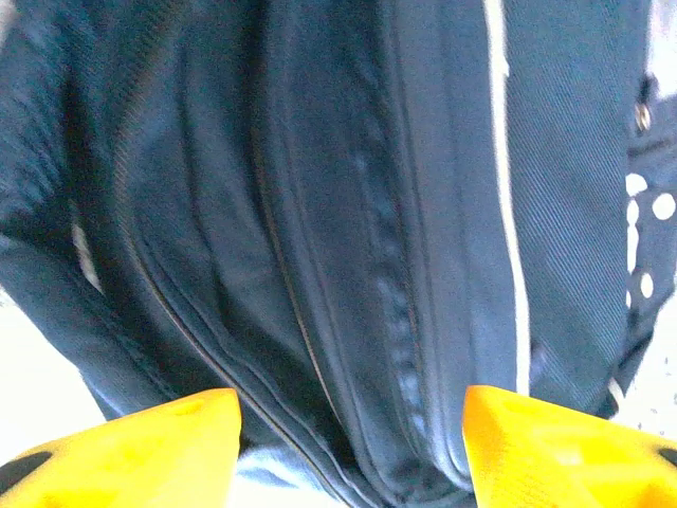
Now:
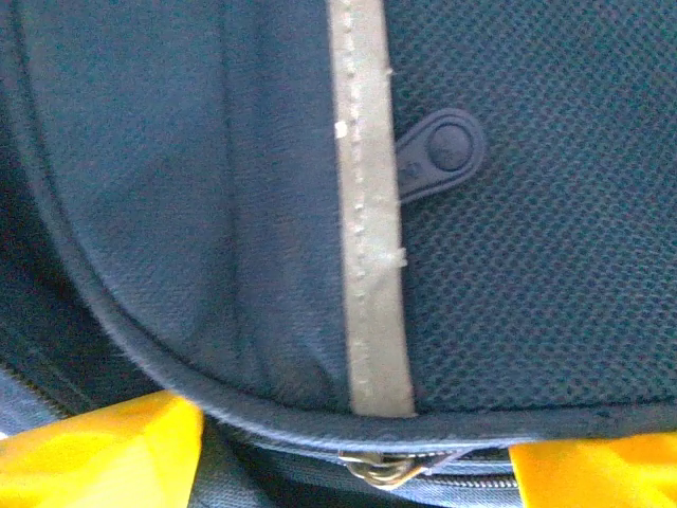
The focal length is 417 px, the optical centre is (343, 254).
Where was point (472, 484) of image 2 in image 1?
out of view
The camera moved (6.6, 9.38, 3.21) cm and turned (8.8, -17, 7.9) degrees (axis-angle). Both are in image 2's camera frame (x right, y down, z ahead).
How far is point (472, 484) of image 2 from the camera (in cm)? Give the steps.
In image 1: out of view, so can't triangulate
Depth by eye ≈ 9.4 cm
